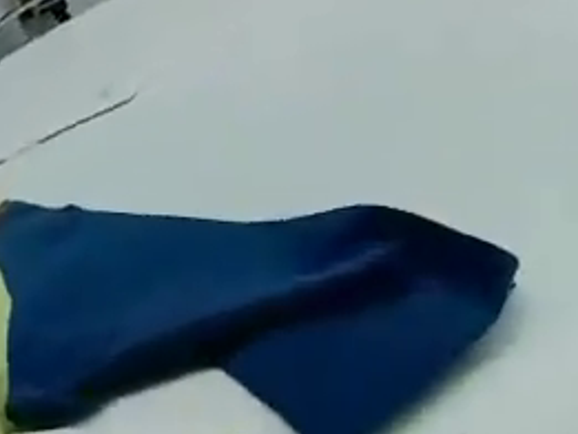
What is the true 3D distance from point (74, 87) to the blue sleeve at (275, 302)?
[1] 0.285 m [2] 0.470 m [3] 0.173 m
[2] 0.470 m
How far into the scene is the blue sleeve at (275, 302), counting from the camera?
[1] 0.313 m [2] 0.190 m
[2] 0.190 m
how much behind point (510, 240) is point (74, 87)
[1] 0.581 m [2] 0.340 m
[2] 0.340 m
For this image, determine the depth of point (257, 249).
[1] 0.355 m [2] 0.217 m
[2] 0.217 m
Out of point (404, 324) and point (253, 45), which one is the farther away?
[1] point (253, 45) [2] point (404, 324)
[1] point (253, 45)
Estimate the real-world distance between point (264, 377) and point (510, 240).
[1] 0.118 m [2] 0.168 m
[1] 0.118 m
